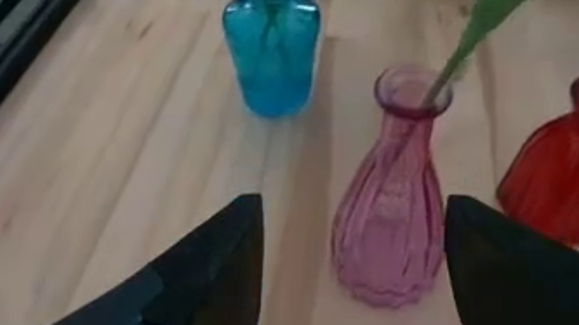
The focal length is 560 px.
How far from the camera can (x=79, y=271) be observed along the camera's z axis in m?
0.36

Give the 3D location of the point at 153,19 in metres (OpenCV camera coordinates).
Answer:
(-0.128, -0.135, 0.530)

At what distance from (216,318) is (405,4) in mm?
507

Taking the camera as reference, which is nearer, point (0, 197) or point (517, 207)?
point (517, 207)

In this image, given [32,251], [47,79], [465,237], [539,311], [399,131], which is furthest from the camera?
[47,79]

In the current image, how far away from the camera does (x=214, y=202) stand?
1.275ft

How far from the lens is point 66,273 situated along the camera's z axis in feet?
1.18

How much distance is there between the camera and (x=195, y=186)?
398mm

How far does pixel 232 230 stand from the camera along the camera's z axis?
8.9cm

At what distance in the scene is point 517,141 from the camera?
1.355 feet

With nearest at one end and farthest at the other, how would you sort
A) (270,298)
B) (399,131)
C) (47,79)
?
(399,131) < (270,298) < (47,79)

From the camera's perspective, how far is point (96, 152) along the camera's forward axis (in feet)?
1.39

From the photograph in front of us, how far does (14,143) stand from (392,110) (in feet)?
1.03

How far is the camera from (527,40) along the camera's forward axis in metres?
0.49

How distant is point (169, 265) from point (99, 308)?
0.01 m

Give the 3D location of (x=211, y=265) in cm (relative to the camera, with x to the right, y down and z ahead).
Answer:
(-1.0, 1.3, 7.6)

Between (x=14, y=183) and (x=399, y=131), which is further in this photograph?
(x=14, y=183)

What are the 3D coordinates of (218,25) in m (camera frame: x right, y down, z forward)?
(-0.066, -0.128, 0.520)

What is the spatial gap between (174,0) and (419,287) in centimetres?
36.9

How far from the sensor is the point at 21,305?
13.62 inches

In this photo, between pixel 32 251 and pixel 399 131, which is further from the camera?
pixel 32 251

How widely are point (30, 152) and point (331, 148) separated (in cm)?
22.4

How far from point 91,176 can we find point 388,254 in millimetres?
220
